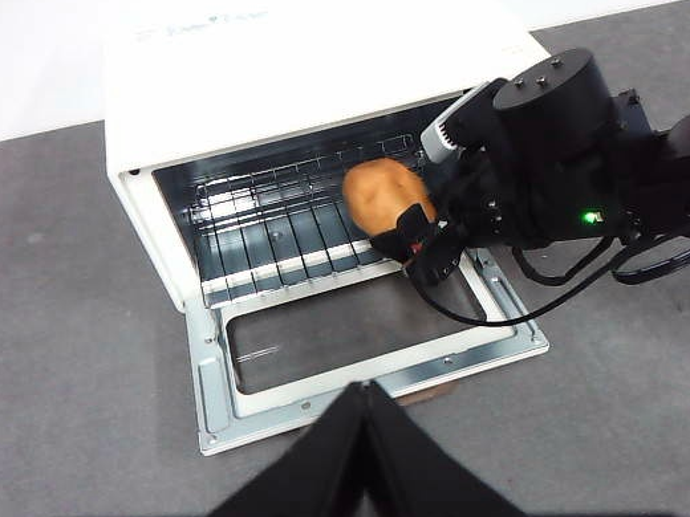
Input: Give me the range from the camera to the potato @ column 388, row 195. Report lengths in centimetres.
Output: around 48.4 centimetres
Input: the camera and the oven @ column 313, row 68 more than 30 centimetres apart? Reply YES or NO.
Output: YES
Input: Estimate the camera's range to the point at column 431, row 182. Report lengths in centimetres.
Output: around 49.2 centimetres
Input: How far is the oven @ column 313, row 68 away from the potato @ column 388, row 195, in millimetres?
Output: around 123 millimetres
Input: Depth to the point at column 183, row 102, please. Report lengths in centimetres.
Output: around 48.8 centimetres
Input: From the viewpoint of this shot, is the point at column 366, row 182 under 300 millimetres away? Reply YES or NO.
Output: NO
